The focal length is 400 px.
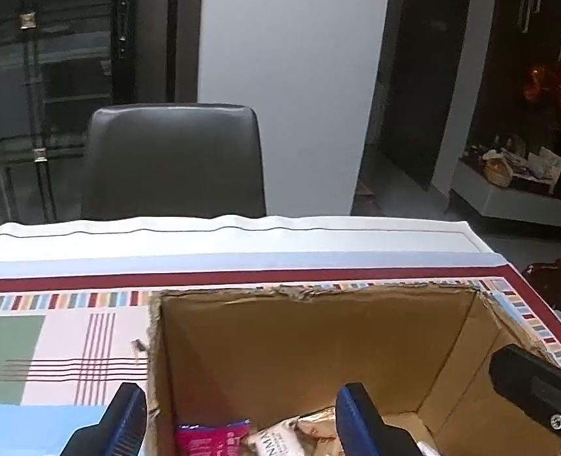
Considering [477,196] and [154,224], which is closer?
[154,224]

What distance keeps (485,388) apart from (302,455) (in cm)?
14.3

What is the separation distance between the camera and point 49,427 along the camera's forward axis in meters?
0.27

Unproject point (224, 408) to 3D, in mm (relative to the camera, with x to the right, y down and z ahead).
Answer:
(-40, 130, 269)

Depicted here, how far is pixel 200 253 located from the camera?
51.9 centimetres

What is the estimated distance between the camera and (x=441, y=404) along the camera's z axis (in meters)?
0.30

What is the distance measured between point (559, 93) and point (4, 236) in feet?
9.41

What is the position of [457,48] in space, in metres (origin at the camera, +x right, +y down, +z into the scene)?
(1.215, -1.258, 2.368)

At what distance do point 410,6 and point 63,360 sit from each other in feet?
11.48

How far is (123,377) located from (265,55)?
1099 millimetres

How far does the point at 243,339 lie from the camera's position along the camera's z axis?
0.792 feet

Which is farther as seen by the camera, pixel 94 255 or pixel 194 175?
pixel 194 175

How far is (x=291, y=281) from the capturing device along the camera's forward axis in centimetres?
49.1

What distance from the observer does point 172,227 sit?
56.8cm

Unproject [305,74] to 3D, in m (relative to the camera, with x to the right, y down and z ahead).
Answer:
(0.090, -0.502, 1.243)

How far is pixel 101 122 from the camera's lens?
2.496 feet

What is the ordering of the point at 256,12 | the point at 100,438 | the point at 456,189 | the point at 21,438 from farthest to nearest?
1. the point at 456,189
2. the point at 256,12
3. the point at 21,438
4. the point at 100,438

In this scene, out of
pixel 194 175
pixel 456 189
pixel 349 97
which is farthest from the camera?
pixel 456 189

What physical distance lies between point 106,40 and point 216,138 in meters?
0.71

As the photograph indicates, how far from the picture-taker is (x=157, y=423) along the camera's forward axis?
5.84 inches

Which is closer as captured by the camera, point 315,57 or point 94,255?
point 94,255

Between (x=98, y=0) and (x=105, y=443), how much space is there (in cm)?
138.7

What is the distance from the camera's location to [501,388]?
116 millimetres
